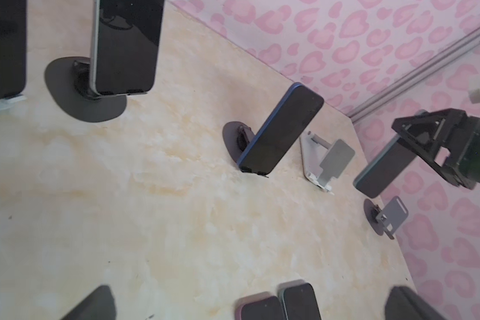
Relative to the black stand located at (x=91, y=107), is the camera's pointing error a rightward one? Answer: yes
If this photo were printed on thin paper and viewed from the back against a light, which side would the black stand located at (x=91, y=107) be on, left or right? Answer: right
